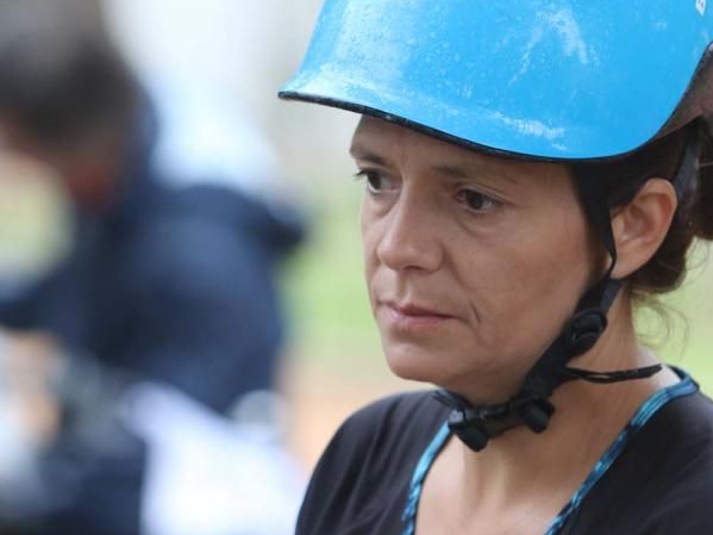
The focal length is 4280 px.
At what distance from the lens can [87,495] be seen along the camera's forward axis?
9439 millimetres

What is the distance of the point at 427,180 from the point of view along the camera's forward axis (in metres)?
3.72

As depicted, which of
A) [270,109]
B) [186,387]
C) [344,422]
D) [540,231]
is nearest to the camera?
[540,231]

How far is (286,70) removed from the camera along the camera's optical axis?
187 feet

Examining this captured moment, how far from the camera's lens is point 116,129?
999 centimetres

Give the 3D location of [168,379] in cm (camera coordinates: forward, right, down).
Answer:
(941, -41, 25)

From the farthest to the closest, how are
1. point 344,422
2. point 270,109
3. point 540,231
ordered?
point 270,109, point 344,422, point 540,231

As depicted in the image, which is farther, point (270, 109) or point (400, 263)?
point (270, 109)

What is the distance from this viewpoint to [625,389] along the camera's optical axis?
3.85 m

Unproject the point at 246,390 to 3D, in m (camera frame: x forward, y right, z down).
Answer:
(9.52, -0.24, 0.27)

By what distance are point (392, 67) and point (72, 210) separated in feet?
22.0

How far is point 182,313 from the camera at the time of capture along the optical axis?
9.61m

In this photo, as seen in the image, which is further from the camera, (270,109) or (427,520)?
(270,109)

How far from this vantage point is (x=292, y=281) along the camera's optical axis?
35.0 m

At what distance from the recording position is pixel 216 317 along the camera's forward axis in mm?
9518

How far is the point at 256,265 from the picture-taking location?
9.76 meters

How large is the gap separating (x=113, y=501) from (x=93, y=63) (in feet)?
3.93

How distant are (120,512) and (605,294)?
573 centimetres

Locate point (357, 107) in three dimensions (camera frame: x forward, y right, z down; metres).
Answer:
(3.66, 0.00, -0.14)

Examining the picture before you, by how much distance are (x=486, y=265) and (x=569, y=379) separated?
17cm

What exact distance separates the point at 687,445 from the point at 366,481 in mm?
714

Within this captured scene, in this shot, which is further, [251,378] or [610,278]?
[251,378]

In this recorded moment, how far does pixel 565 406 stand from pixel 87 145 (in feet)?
20.4
